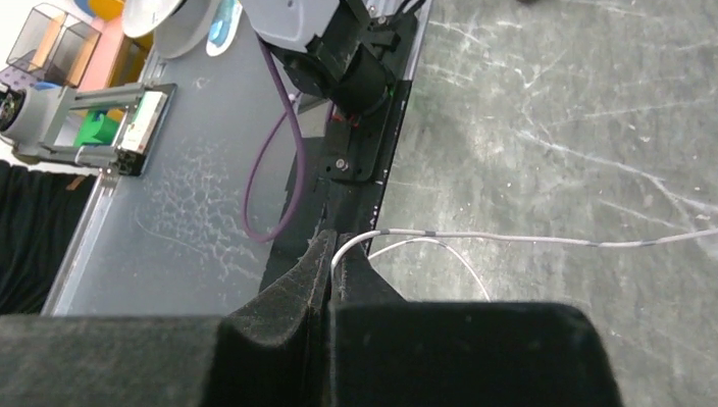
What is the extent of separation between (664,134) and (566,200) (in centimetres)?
8.2

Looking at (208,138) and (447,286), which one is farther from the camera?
(208,138)

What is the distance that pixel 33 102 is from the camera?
85.0cm

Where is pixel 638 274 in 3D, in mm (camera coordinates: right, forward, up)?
(190, 301, -48)

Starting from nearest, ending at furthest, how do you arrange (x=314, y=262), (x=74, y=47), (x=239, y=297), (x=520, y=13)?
1. (x=314, y=262)
2. (x=520, y=13)
3. (x=239, y=297)
4. (x=74, y=47)

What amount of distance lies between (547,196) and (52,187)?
1051 millimetres

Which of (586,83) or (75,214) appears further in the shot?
(75,214)

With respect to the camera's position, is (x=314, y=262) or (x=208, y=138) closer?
(x=314, y=262)

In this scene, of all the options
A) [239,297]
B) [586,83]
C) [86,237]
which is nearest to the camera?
[586,83]

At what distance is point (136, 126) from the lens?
70.2 cm

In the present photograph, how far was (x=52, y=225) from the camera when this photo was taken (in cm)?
94.4

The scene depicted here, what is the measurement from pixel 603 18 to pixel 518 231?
0.651 ft

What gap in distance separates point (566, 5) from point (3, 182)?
1120mm

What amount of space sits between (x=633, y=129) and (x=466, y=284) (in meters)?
0.17

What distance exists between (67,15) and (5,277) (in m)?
1.74

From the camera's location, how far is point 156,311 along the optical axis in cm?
55.6

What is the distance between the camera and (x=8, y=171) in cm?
97.6

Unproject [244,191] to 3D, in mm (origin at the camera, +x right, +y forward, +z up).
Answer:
(-140, 539, 15)

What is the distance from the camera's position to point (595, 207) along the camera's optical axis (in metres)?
0.33

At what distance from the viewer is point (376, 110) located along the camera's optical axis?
45.4cm

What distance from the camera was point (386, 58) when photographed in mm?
475

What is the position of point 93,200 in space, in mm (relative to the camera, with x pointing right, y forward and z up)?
(-452, 745, 5)

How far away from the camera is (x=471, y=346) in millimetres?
32
